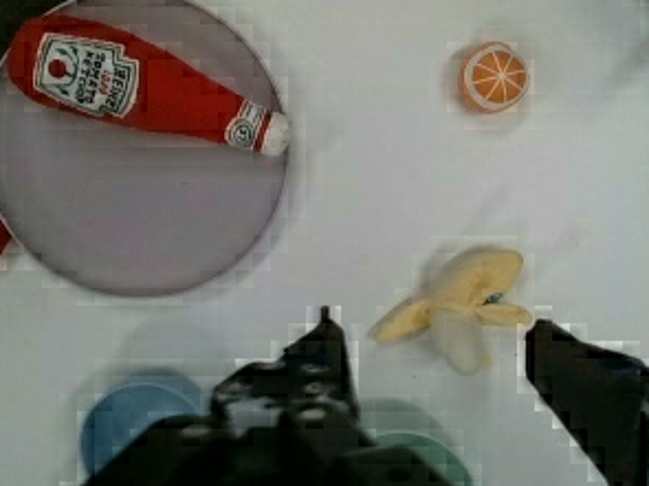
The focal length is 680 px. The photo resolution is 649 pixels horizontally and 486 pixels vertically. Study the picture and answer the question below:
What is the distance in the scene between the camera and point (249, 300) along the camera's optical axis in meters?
0.57

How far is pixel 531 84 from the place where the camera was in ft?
1.93

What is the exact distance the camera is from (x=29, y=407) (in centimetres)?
56.6

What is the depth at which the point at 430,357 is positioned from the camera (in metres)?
0.58

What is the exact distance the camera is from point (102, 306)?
22.42 inches

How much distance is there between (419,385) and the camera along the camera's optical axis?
58.1 cm

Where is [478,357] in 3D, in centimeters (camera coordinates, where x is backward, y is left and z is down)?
(-58.0, -13.0, 9.7)

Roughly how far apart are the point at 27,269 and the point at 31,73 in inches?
6.41

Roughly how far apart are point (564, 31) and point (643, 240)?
0.19m

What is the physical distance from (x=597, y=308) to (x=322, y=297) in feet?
0.78

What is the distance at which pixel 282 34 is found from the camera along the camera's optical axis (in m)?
0.58

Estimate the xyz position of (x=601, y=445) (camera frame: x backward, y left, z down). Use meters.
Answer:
(-0.143, -0.057, 0.042)

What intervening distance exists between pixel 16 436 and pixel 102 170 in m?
0.23

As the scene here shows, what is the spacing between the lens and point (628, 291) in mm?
594

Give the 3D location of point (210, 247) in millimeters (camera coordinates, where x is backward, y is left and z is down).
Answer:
(-572, 97, 4)

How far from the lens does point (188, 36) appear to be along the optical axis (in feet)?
1.80

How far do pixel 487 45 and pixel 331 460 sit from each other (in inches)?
21.76

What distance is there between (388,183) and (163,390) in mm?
258
